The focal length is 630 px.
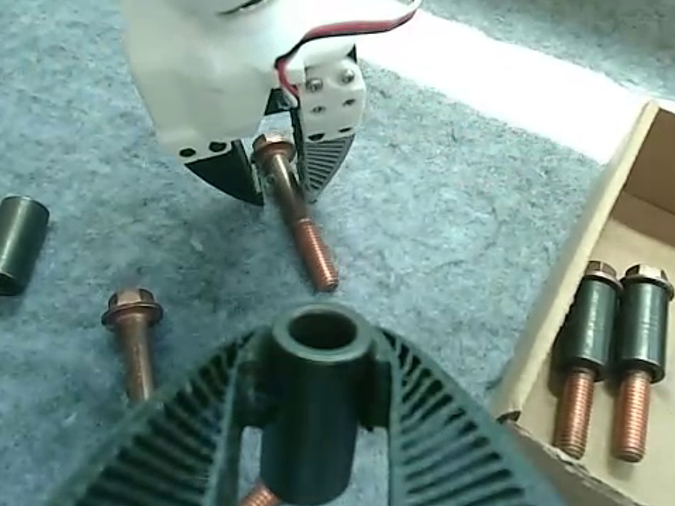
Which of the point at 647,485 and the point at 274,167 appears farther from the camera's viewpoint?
the point at 274,167

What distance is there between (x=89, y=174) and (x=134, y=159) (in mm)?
19

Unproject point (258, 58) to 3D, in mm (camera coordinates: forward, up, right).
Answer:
(179, 55, -22)

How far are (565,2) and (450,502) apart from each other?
35.6cm

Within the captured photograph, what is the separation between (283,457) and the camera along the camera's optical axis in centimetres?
11.9

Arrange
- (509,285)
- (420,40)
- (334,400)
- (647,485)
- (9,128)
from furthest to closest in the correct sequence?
(420,40) > (9,128) > (509,285) > (647,485) > (334,400)

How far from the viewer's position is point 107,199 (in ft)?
0.864

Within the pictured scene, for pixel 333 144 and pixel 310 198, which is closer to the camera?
pixel 333 144

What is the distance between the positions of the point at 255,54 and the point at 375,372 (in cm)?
10.7

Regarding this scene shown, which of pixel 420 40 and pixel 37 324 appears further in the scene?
pixel 420 40

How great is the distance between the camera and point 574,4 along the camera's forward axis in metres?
0.364

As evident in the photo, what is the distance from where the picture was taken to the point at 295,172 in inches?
10.65

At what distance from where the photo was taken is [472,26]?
34.6cm

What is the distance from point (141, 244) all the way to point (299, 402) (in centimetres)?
16.2

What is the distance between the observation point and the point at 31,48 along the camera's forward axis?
1.010 feet

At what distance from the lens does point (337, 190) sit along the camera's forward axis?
0.275 m

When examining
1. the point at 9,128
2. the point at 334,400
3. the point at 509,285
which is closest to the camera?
the point at 334,400

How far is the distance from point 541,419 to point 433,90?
0.168 metres

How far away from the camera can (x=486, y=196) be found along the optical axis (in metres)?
0.280

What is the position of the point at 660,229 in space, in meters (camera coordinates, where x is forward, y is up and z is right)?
(0.275, 0.010, 0.141)

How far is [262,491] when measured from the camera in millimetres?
201

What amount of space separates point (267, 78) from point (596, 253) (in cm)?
16.2

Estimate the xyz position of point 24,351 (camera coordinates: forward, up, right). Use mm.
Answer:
(226, -34, -109)
